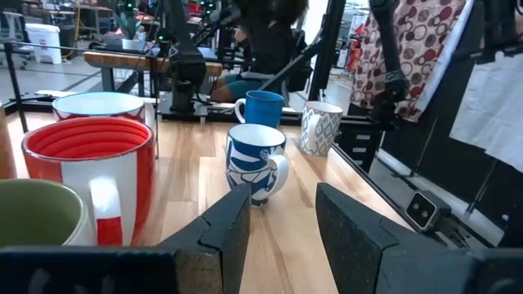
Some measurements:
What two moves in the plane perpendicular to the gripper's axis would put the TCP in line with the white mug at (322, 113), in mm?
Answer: Right by 107 millimetres and down by 60 millimetres.
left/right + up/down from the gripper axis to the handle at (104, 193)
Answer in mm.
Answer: Left by 114 millimetres and down by 30 millimetres.
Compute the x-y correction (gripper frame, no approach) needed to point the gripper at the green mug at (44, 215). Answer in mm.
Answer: Left by 152 millimetres and down by 43 millimetres.
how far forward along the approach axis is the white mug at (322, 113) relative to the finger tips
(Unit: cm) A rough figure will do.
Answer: 43 centimetres.
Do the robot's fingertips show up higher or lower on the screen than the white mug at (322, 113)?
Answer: Lower.
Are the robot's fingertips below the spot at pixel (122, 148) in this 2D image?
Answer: Yes.
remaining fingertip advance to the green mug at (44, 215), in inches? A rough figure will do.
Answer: 2 inches.
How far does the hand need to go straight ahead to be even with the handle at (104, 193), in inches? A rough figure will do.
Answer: 2 inches.
